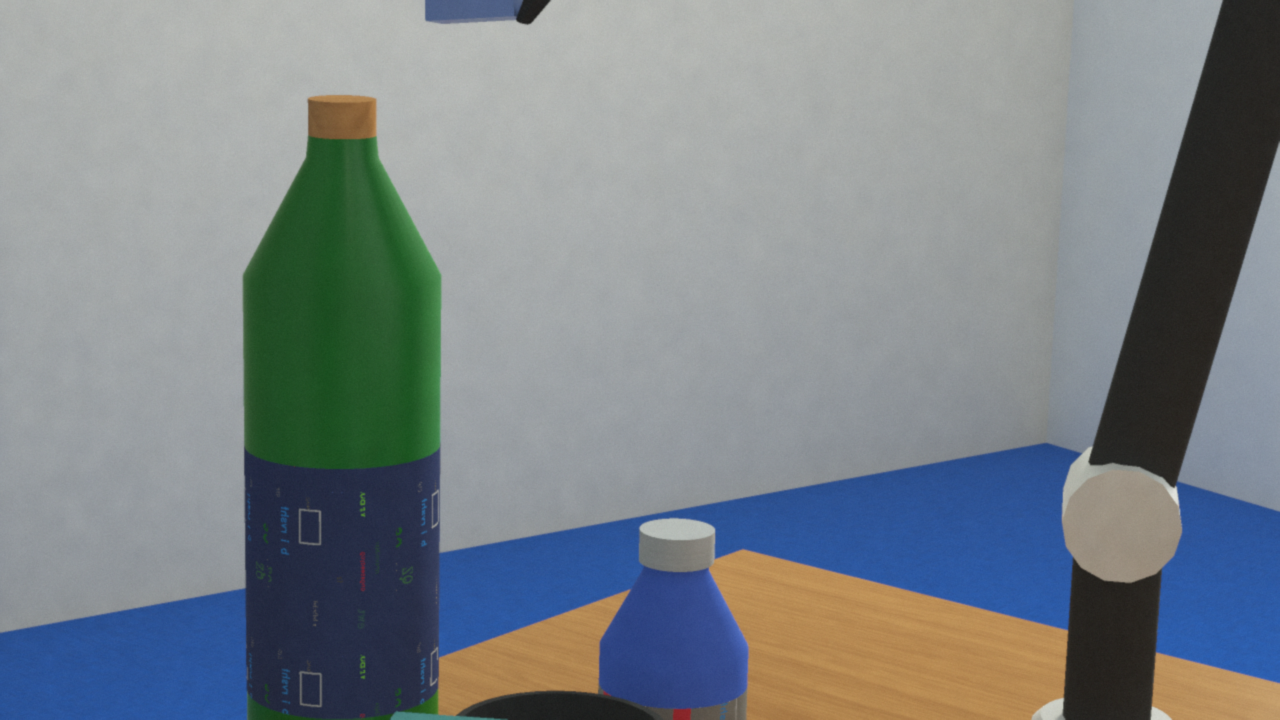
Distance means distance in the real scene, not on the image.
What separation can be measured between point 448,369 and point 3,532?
87.8 centimetres

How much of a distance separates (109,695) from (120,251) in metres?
0.751

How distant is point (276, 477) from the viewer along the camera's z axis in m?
1.063

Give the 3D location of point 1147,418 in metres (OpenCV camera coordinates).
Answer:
(0.223, 0.026, 1.066)

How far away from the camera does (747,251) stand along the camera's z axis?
4833 millimetres

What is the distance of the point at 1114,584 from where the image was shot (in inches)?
42.69

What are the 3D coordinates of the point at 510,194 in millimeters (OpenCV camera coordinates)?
(-238, -305, 4467)

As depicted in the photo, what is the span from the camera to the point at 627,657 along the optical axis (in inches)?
37.47

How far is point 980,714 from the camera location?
1.218 m

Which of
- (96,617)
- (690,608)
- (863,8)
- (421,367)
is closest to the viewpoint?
(690,608)

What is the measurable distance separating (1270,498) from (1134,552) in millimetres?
4042

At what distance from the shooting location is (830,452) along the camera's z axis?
5.070 metres

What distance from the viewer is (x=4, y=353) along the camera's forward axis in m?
3.936

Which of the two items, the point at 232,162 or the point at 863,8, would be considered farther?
the point at 863,8

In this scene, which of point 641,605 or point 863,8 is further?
point 863,8

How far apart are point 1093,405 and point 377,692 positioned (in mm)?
4394

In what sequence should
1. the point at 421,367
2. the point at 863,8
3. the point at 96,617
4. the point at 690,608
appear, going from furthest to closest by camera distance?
the point at 863,8, the point at 96,617, the point at 421,367, the point at 690,608

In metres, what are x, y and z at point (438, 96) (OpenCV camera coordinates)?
(-0.360, -0.471, 4.335)

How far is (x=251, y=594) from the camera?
1.090 m

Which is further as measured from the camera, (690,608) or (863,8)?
(863,8)

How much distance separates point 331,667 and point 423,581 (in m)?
0.056

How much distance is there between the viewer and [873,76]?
494.5 cm

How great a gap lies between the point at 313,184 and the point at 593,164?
11.569 ft
